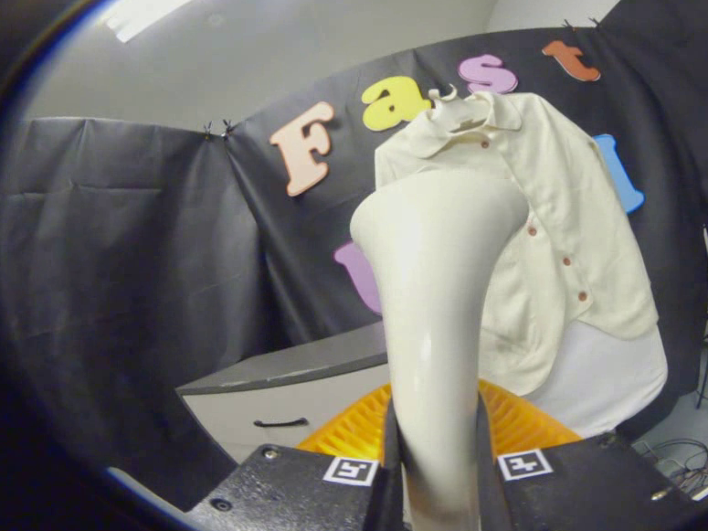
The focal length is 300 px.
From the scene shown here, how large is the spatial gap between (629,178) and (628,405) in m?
0.734

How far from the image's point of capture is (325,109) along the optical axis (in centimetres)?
87.6

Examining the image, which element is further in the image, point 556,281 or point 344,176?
point 344,176

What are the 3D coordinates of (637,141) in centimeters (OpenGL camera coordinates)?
(82.9, 45.4, -52.6)

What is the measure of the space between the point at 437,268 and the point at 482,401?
6.7cm

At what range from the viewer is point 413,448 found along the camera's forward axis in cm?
9.5

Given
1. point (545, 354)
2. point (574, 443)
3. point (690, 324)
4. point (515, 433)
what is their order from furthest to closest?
point (690, 324)
point (545, 354)
point (515, 433)
point (574, 443)

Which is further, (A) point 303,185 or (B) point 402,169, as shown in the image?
(A) point 303,185

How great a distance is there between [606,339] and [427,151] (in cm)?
47.8

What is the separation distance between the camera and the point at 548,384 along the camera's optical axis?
376 millimetres

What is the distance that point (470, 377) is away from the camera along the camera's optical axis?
4.09 inches

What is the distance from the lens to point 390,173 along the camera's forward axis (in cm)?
48.6

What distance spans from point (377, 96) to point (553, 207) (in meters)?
0.717

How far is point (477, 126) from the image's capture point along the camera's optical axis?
45.2 centimetres

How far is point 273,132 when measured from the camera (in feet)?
3.095

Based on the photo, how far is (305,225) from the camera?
34.00 inches

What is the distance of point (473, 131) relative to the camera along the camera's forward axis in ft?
1.442

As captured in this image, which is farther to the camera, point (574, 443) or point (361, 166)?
point (361, 166)

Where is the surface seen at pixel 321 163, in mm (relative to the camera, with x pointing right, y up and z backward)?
(-117, 355, -877)

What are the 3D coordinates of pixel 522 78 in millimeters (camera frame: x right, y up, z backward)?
(482, 700, -663)

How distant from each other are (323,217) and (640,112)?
44.03 inches

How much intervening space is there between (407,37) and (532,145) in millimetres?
867

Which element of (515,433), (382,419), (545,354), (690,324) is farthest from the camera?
(690,324)
